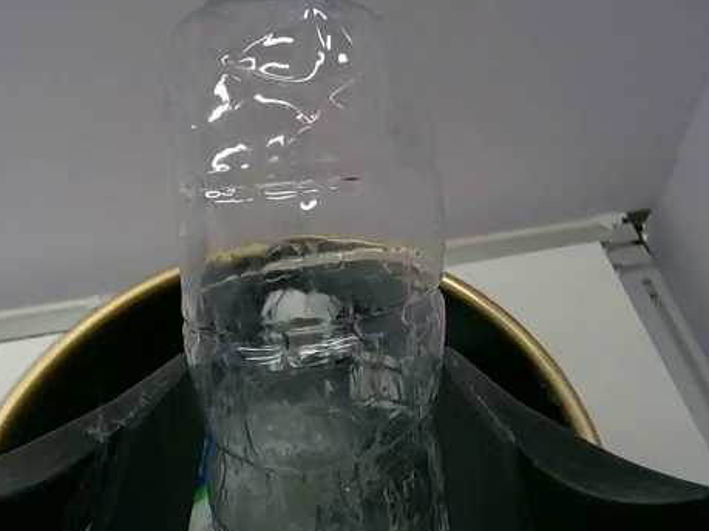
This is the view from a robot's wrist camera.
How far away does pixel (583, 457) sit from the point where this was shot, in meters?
0.082
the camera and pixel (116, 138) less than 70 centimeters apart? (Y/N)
Y.
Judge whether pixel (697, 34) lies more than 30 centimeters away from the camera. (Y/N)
Y.
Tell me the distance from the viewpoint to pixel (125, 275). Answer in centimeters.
56.5
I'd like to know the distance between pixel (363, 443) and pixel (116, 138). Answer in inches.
15.6
